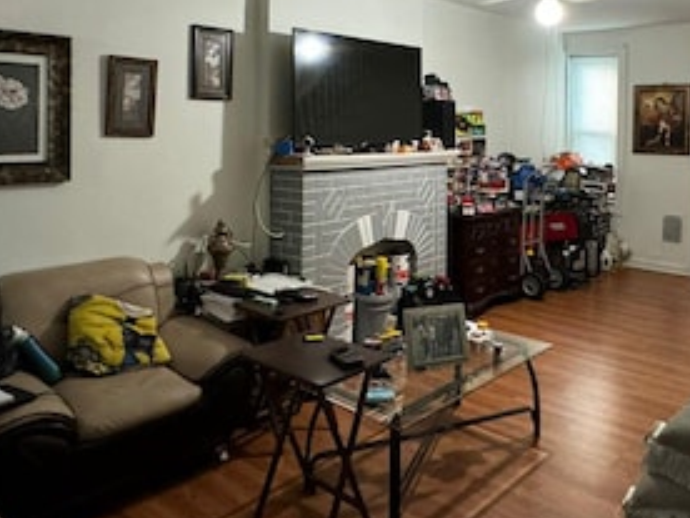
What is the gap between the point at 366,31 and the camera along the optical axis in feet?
14.1

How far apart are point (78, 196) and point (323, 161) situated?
4.57 feet

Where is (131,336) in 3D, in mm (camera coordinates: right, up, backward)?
(-966, -308, -3076)

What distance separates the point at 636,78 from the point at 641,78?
0.05 metres

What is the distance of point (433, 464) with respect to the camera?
121 inches

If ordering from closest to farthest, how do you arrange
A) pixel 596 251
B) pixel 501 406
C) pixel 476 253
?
pixel 501 406 → pixel 476 253 → pixel 596 251

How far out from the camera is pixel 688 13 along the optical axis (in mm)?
5487

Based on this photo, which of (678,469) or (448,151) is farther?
(448,151)

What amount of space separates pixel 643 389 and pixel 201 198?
283cm

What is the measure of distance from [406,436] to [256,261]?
1577 mm

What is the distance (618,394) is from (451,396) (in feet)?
4.90

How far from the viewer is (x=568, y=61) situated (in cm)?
690

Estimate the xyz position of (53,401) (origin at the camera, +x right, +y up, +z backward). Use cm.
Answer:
(-107, -49, -257)

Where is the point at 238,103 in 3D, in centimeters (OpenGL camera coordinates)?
(-65, 99, -383)

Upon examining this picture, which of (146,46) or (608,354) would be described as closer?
(146,46)

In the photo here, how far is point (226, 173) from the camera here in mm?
3857

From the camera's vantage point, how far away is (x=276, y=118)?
12.9ft

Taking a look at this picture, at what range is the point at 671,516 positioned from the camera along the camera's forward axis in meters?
1.88

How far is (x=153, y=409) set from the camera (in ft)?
9.03

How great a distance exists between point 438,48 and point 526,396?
121 inches

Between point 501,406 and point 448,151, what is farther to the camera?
point 448,151

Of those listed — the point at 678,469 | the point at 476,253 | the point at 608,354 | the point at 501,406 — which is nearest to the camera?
the point at 678,469

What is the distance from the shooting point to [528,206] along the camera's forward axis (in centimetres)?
580
